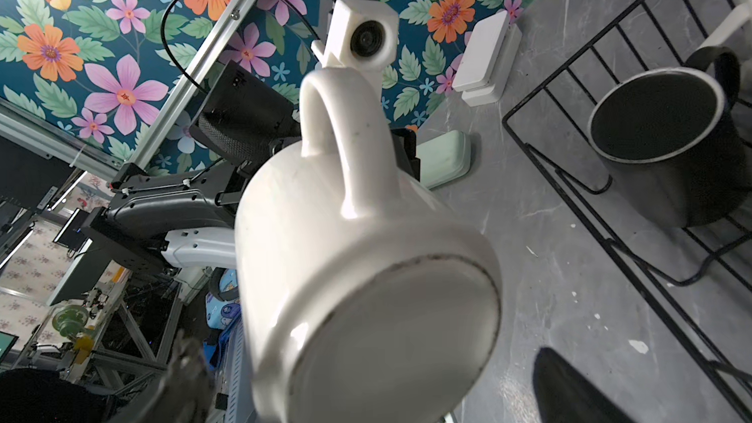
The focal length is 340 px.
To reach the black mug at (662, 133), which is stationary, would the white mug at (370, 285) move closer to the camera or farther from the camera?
farther

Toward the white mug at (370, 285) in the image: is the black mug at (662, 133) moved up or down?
down

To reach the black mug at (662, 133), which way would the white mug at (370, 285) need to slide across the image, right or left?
right

